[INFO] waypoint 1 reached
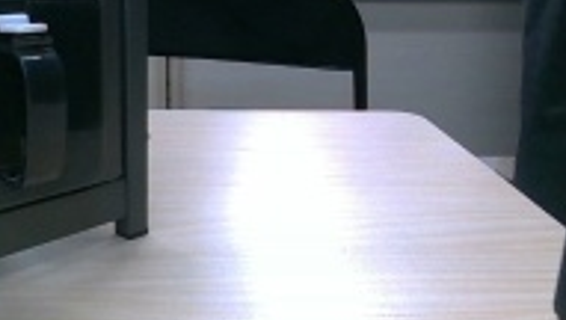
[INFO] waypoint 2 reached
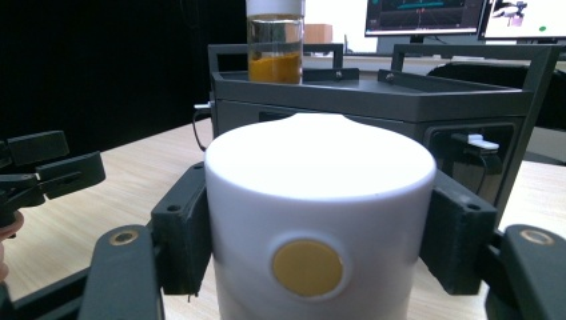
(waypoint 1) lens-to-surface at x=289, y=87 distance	1.46 meters
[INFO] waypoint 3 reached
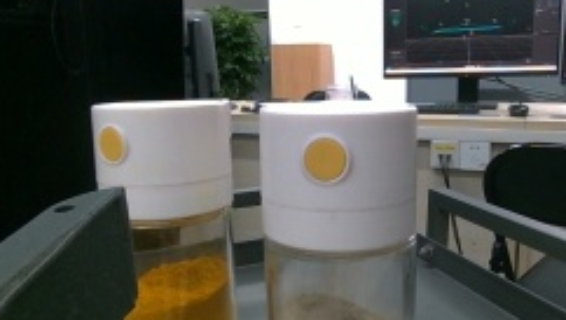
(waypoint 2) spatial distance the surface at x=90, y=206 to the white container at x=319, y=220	0.39 meters
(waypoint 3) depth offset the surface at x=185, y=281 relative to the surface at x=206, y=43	-1.98 meters
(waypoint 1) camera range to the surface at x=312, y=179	0.41 meters
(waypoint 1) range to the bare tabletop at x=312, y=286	0.26 meters
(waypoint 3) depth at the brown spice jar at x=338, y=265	0.18 meters
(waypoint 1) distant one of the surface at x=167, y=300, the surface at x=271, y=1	The surface at x=271, y=1
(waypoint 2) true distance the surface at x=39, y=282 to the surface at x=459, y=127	0.37 meters
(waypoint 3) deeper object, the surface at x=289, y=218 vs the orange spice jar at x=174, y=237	The orange spice jar at x=174, y=237
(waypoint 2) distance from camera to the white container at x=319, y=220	0.06 meters
